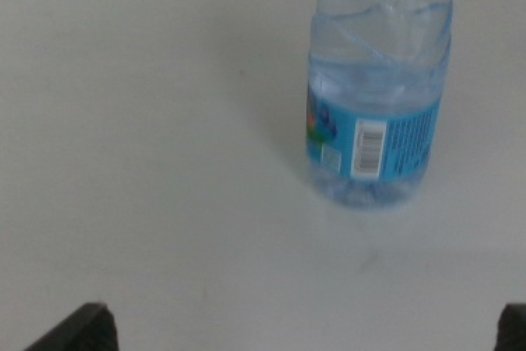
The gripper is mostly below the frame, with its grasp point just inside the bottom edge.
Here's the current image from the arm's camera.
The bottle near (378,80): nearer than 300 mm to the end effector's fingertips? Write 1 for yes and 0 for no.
1

